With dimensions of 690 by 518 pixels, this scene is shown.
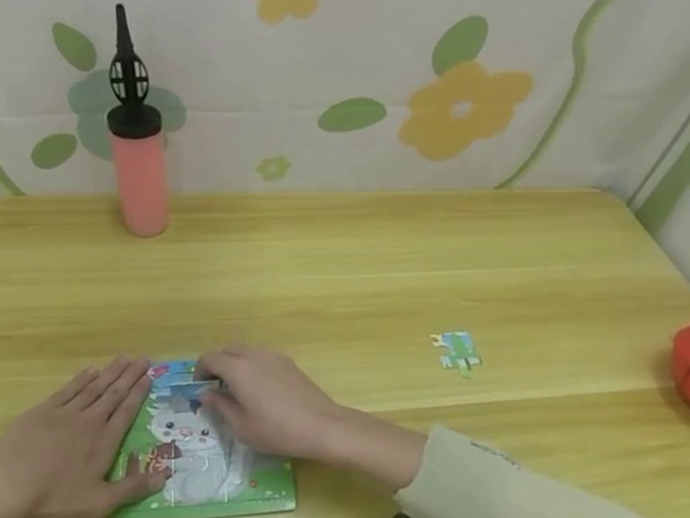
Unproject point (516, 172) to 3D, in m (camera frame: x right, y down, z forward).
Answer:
(0.228, -0.130, 0.787)

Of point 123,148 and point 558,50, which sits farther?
point 558,50

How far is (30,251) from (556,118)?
63.3 centimetres

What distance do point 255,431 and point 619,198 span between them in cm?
65.7

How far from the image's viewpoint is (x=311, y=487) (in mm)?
467

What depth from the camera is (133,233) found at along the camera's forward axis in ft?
2.00

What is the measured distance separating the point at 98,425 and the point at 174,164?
33.4 centimetres

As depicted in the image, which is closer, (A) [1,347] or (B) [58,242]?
(A) [1,347]

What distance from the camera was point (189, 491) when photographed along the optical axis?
443mm

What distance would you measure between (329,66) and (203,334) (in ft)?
1.08

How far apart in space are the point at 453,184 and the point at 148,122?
0.42m

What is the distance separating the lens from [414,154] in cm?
70.9

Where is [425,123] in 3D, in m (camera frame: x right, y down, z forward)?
(0.094, -0.177, 0.676)

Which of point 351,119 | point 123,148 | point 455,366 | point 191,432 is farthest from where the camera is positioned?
point 351,119

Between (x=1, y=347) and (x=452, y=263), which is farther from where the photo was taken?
(x=452, y=263)

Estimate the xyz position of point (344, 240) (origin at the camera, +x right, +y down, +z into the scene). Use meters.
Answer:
(-0.001, -0.025, 0.661)

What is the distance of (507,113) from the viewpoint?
69.5 centimetres

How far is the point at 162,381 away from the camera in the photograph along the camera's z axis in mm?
501

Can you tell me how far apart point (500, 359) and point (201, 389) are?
0.30 meters

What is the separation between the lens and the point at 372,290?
62.0cm

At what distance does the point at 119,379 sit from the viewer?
48.0 centimetres

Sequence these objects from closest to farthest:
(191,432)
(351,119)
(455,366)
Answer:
(191,432), (455,366), (351,119)

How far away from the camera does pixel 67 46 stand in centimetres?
49.5
